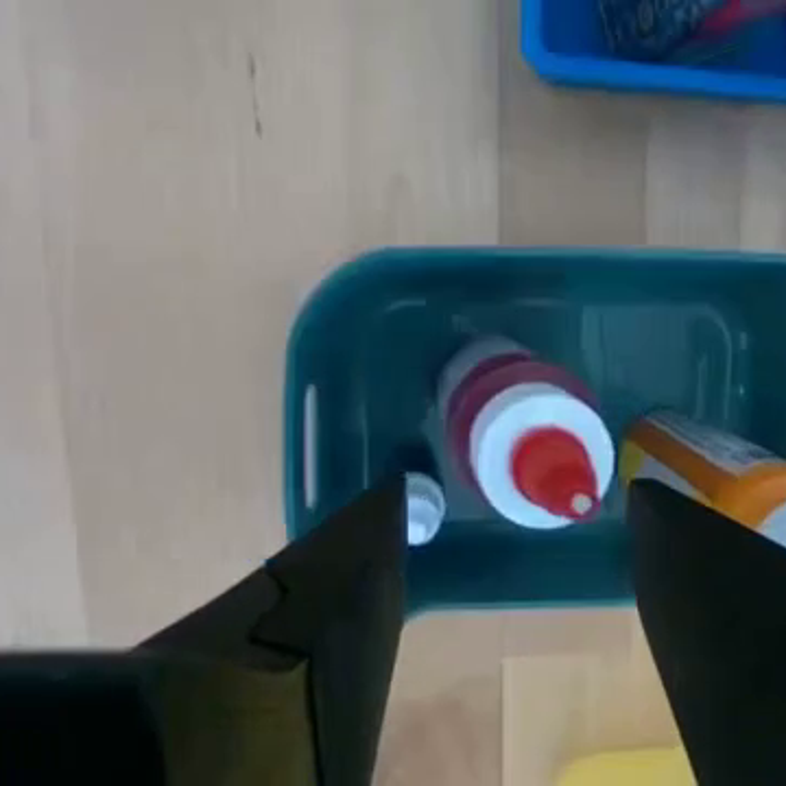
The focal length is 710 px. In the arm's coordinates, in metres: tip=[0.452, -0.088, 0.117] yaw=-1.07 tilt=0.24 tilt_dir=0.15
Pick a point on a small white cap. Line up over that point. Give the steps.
Small white cap: at (424, 490)
Spot straight below the gripper: (503, 468)
Gap right in the picture ≈ -0.013 m
Gap up in the picture ≈ -0.022 m
Picture right, in the arm's axes = (cos(yaw), sin(yaw)) = (cos(-1.07), sin(-1.07)) = (0.480, -0.877)
Picture up, in the arm's axes = (-sin(yaw), cos(yaw)) = (0.877, 0.480)
Move = gap right × picture right + gap up × picture up = -0.013 × (0.480, -0.877) + (-0.022) × (0.877, 0.480) = (-0.026, 0.001) m
New position = tip + move = (0.452, -0.088) + (-0.026, 0.001) = (0.426, -0.087) m
Length of the move = √((-0.026)² + 0.001²) = 0.026 m
Lined up before moving (within 0.02 m)? 0.026 ≥ 0.02, so no
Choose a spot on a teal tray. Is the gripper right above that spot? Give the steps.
Teal tray: at (710, 335)
Spot straight below the gripper: (503, 468)
Gap right in the picture ≈ 0.084 m
Gap up in the picture ≈ 0.019 m
Picture right, in the arm's axes = (cos(yaw), sin(yaw)) = (cos(-1.07), sin(-1.07)) = (0.480, -0.877)
Picture up, in the arm's axes = (-sin(yaw), cos(yaw)) = (0.877, 0.480)
Move = gap right × picture right + gap up × picture up = 0.084 × (0.480, -0.877) + 0.019 × (0.877, 0.480) = (0.057, -0.065) m
New position = tip + move = (0.452, -0.088) + (0.057, -0.065) = (0.509, -0.153) m
Length of the move = √(0.057² + (-0.065)²) = 0.086 m
Lined up (within 0.02 m)? 0.086 ≥ 0.02, so no
